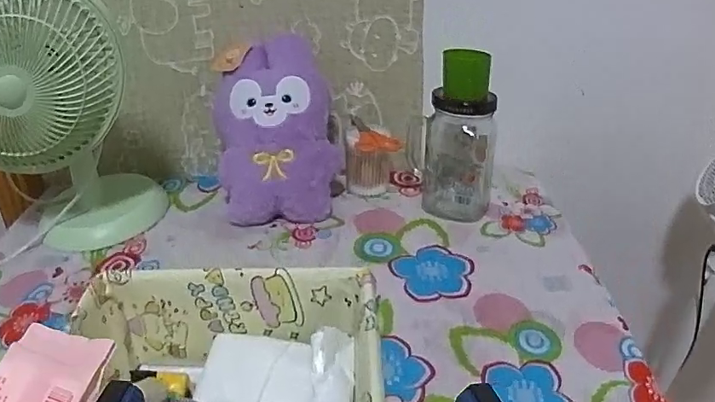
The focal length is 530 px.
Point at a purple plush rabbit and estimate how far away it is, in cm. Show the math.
Location: (271, 107)
Edges: (219, 134), (326, 126)
Size in the image = √((326 − 219)² + (134 − 126)²) = 107 px
Real size ≈ 12.1 cm
Distance = focal length × real size ÷ size in the image = 530 × 12.1 ÷ 107 = 59.9 cm
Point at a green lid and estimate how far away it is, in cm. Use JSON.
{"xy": [465, 64], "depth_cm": 48.8}
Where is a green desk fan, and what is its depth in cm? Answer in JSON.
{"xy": [25, 61], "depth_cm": 41.4}
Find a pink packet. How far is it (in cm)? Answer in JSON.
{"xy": [49, 380], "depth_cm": 14.1}
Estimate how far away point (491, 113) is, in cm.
50.4
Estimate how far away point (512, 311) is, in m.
0.44
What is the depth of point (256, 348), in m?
0.34
